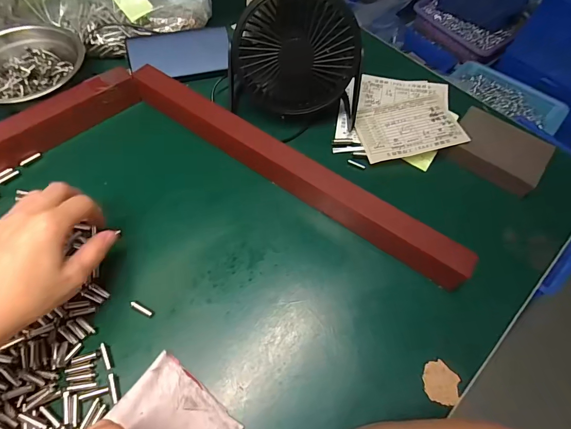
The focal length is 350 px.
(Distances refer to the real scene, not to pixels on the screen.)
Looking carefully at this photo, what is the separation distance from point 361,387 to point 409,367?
0.145 ft

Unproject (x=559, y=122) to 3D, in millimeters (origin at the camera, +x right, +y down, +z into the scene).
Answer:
(907, -307, 1178)

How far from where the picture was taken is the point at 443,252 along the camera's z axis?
0.30m

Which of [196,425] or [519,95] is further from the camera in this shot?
[519,95]

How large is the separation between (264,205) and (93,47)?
12.33 inches

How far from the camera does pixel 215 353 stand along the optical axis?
0.29 m

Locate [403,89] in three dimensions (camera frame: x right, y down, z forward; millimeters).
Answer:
(151, -160, 448)

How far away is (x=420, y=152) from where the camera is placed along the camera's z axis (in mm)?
386

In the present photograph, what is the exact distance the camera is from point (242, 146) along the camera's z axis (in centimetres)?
36.2

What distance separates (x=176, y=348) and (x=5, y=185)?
0.25 m

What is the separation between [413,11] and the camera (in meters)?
1.42

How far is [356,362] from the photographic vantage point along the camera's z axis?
0.30 m

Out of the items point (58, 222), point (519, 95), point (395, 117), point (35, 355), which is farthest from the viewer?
point (519, 95)

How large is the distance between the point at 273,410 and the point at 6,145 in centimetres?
35.9

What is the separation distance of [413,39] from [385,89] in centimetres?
123.5

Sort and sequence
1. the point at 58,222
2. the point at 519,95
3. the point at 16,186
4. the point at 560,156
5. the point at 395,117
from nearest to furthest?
the point at 58,222
the point at 16,186
the point at 395,117
the point at 560,156
the point at 519,95

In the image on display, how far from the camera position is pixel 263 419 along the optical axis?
0.27 meters

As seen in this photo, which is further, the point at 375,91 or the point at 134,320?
the point at 375,91

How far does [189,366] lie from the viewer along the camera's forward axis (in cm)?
28.6

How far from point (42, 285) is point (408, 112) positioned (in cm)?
39.8

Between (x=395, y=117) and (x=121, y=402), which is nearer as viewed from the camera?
(x=121, y=402)

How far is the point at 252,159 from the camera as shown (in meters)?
0.36

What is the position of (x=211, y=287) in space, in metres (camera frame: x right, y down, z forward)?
(-0.067, 0.065, 0.321)
